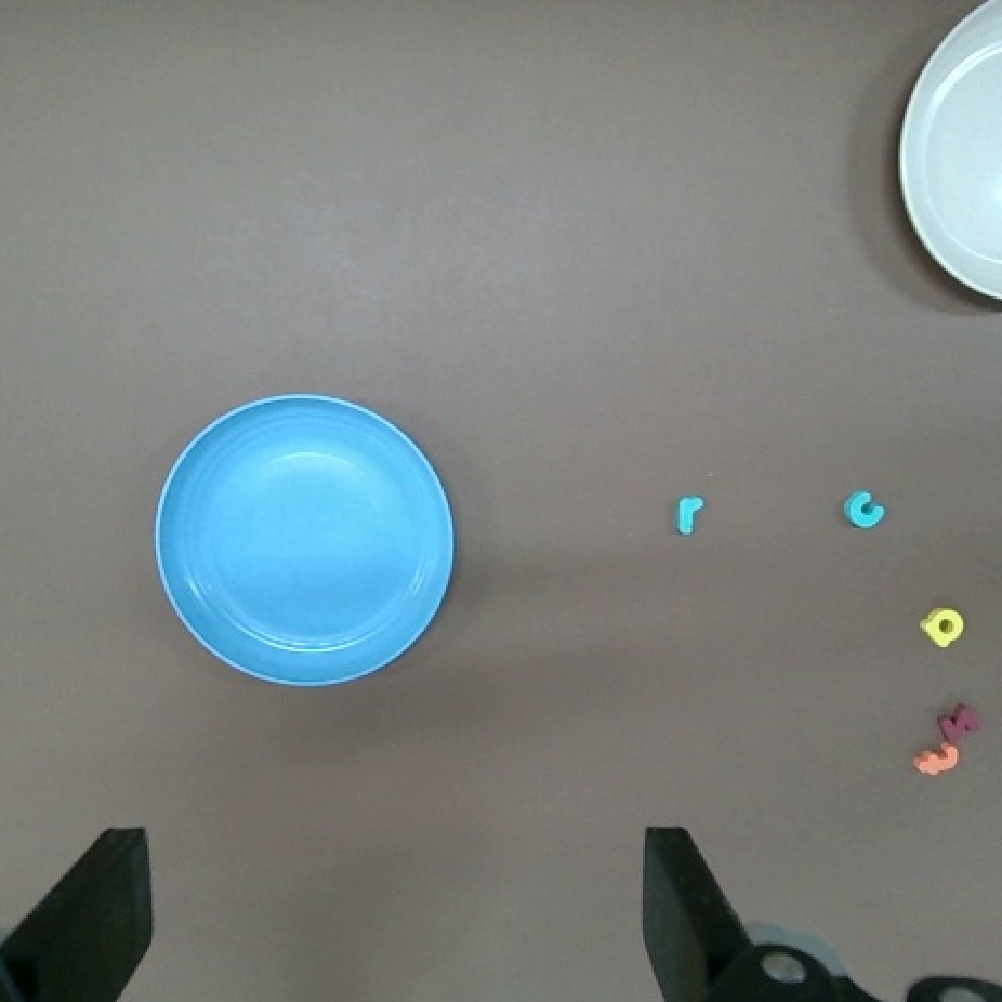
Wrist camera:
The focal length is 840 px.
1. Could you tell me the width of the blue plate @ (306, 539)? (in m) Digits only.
0.198
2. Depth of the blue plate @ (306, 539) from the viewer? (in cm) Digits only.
57.5
